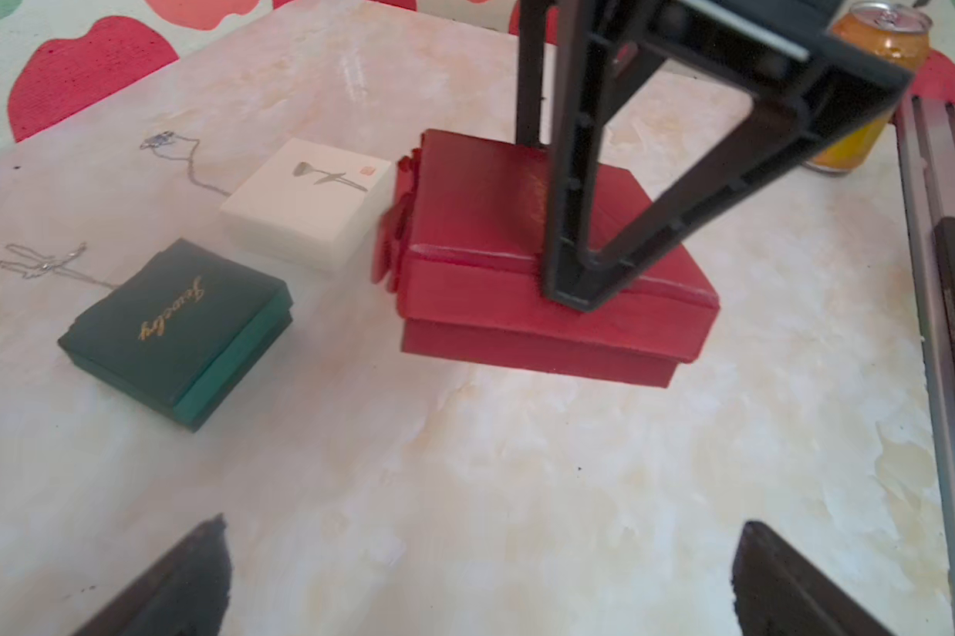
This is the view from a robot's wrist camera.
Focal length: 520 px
Please report the distance between the fingertips and the red jewelry box @ (x=474, y=230). I need it in centimeters. Tell me briefly.
Close to 6.8 cm.

Please report the distance between the fingertips and the white box @ (x=307, y=197). I need it in centimeters. Tell me briefly.
Close to 30.1 cm.

Please report the distance between the fingertips and the green box @ (x=170, y=324). I need it in centimeters. Tell me briefly.
Close to 25.3 cm.

